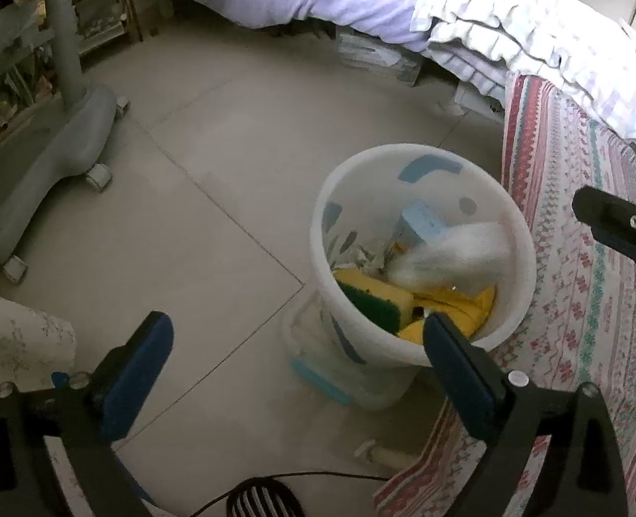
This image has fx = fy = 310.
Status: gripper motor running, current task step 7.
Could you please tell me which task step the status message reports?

Step 7

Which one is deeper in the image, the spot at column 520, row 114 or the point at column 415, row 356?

The spot at column 520, row 114

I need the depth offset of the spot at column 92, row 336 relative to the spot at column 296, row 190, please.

-16.6 centimeters

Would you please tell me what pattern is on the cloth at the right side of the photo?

It has stripes and small decorative motifs in red, pink and green on a pale background.

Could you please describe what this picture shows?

A white bin holding a yellow and green sponge, a yellow item, a white wad and other things stands on a tiled floor beside a patterned cloth, with dark gripper parts at the edges of the view.

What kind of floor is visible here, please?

A pale tiled floor

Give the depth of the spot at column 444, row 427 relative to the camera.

21.5 centimeters

